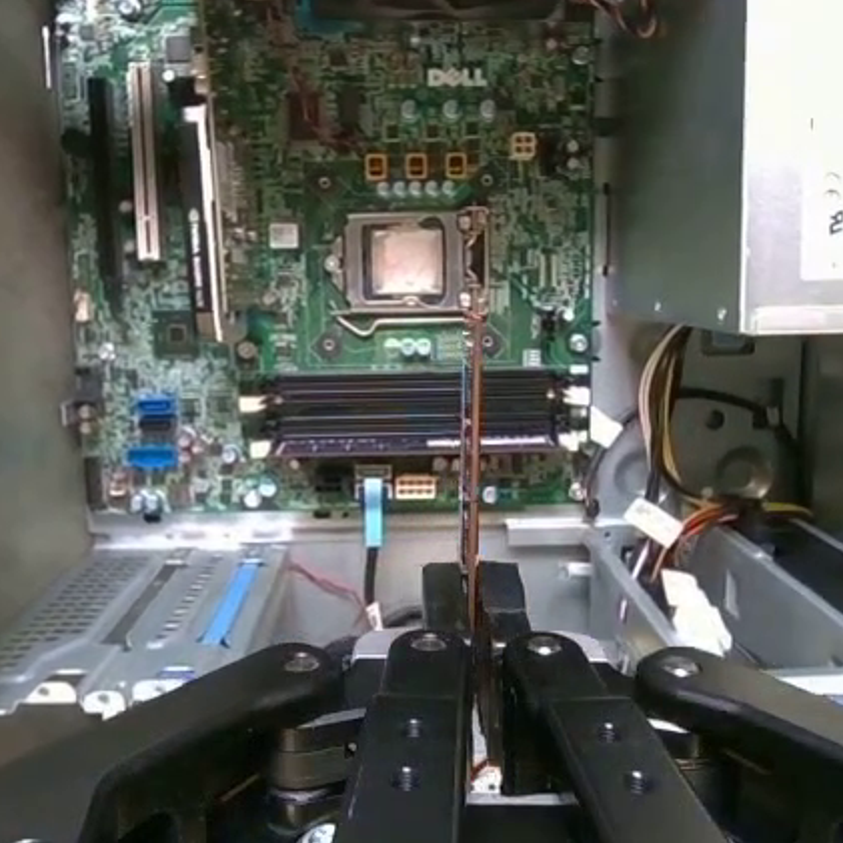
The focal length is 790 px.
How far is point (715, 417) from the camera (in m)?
0.393
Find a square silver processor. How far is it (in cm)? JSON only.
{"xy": [403, 255], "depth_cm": 36.6}
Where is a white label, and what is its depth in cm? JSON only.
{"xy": [643, 515], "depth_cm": 36.4}
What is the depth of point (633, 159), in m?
0.336
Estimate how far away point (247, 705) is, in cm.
10.0
